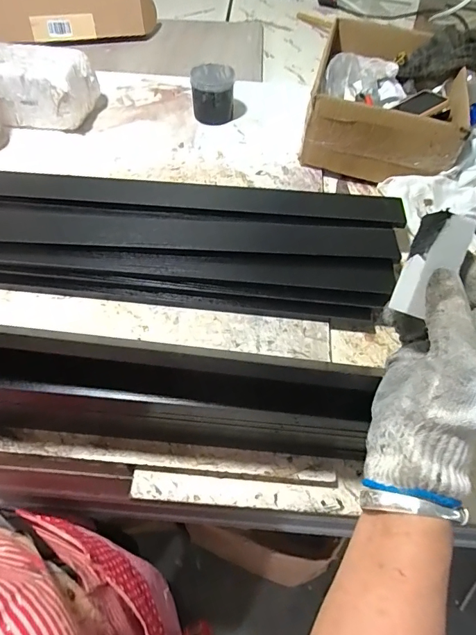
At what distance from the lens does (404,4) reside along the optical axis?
1.095 m

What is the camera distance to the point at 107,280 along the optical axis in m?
0.541

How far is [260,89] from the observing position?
2.957ft

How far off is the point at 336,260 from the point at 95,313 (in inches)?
12.78

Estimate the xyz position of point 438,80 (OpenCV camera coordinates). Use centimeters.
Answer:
(36.2, -42.8, 74.9)

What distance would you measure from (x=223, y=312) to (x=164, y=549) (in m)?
0.867

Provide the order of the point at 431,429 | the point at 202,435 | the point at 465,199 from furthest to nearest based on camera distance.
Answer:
1. the point at 465,199
2. the point at 202,435
3. the point at 431,429

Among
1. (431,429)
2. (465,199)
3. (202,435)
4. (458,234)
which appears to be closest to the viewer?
(431,429)

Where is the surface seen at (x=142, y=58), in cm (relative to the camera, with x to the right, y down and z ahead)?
(-22.7, -61.7, 99.1)

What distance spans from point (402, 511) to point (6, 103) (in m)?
0.876

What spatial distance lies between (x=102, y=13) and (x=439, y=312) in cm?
107.8

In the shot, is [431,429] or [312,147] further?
[312,147]

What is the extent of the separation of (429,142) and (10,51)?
729 millimetres

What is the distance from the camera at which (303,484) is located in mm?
425

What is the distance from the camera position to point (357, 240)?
0.555 m

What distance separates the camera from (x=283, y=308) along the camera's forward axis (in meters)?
0.530

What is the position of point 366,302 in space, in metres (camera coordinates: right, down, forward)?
(0.162, -0.019, 0.519)

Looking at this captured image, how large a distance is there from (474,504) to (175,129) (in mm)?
759

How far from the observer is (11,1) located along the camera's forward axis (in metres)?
0.943

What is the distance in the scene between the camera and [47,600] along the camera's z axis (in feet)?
0.689

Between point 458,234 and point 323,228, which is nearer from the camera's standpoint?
point 458,234

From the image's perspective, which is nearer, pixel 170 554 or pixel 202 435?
pixel 202 435

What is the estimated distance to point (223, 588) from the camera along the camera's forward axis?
1.078 meters
